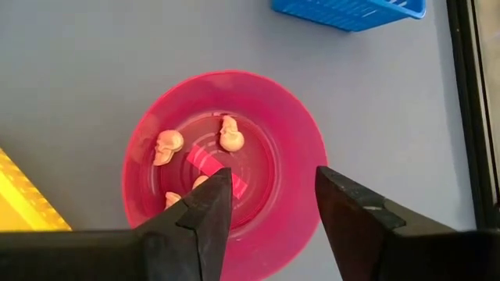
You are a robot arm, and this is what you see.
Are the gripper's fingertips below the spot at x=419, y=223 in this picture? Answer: No.
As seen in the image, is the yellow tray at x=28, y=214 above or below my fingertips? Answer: Below.
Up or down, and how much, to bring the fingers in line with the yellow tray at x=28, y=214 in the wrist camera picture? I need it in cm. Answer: Down by 0.4 centimetres.
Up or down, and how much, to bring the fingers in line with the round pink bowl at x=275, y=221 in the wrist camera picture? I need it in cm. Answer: Down by 6.1 centimetres.
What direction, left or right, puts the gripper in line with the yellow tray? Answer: Left.
